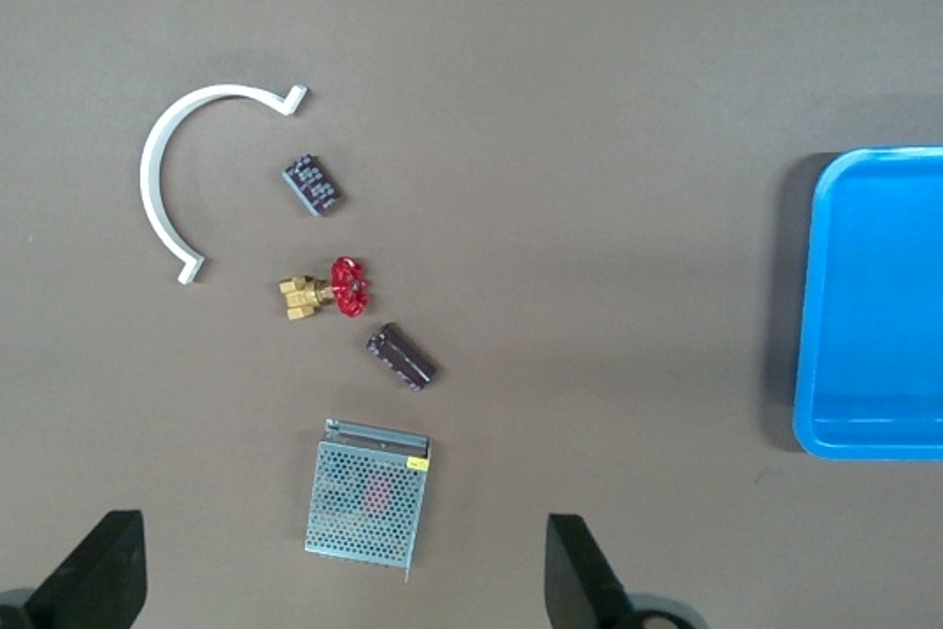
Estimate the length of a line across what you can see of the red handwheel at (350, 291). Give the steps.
Actual size ≈ 5.2 cm
Edges: (346, 256), (353, 317)
Apparent size = √((353 - 346)² + (317 - 256)²) = 61 px
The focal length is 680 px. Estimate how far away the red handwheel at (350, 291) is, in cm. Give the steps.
Distance = focal length × actual size / apparent size = 680 × 5.2 / 61 = 58.0 cm
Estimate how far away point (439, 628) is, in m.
0.669
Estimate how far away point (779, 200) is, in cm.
57.5
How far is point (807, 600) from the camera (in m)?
0.640
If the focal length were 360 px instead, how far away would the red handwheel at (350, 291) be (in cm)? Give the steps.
Distance = focal length × actual size / apparent size = 360 × 5.2 / 61 = 30.7 cm
